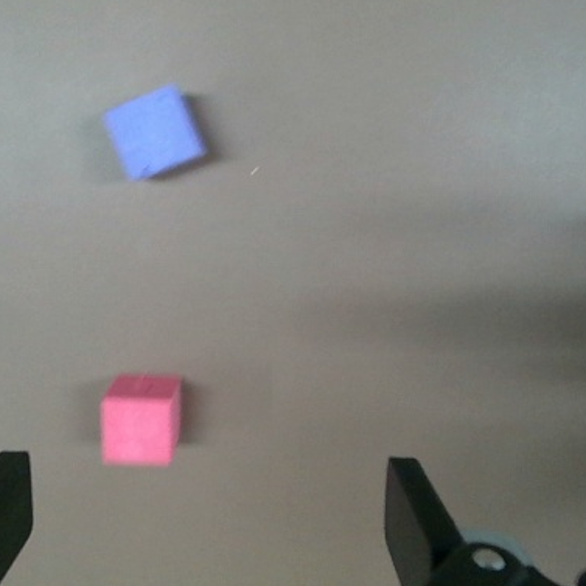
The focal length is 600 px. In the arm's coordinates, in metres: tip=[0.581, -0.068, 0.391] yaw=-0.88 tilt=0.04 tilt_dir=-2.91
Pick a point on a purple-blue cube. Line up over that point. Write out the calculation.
Purple-blue cube: at (154, 132)
Spot straight below the gripper: (244, 277)
Offset right in the image ≈ -0.067 m
Offset up in the image ≈ 0.126 m
Image right, in the arm's axes = (cos(yaw), sin(yaw)) = (cos(-0.88), sin(-0.88)) = (0.637, -0.771)
Image up, in the arm's axes = (-sin(yaw), cos(yaw)) = (0.771, 0.637)
Move = offset right * image right + offset up * image up = -0.067 * (0.637, -0.771) + 0.126 * (0.771, 0.637) = (0.054, 0.132) m
New position = tip + move = (0.581, -0.068) + (0.054, 0.132) = (0.635, 0.064) m
Distance to move = sqrt(0.054^2 + 0.132^2) = 0.143 m
Already lined up (within 0.02 m)? 0.143 >= 0.02, so no
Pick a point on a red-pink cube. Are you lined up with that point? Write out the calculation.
Red-pink cube: at (140, 404)
Spot straight below the gripper: (244, 277)
Offset right in the image ≈ -0.088 m
Offset up in the image ≈ -0.101 m
Image right, in the arm's axes = (cos(yaw), sin(yaw)) = (cos(-0.88), sin(-0.88)) = (0.637, -0.771)
Image up, in the arm's axes = (-sin(yaw), cos(yaw)) = (0.771, 0.637)
Move = offset right * image right + offset up * image up = -0.088 * (0.637, -0.771) + (-0.101) * (0.771, 0.637) = (-0.134, 0.004) m
New position = tip + move = (0.581, -0.068) + (-0.134, 0.004) = (0.447, -0.064) m
Distance to move = sqrt((-0.134)^2 + 0.004^2) = 0.134 m
Lined up (within 0.02 m)? 0.134 >= 0.02, so no
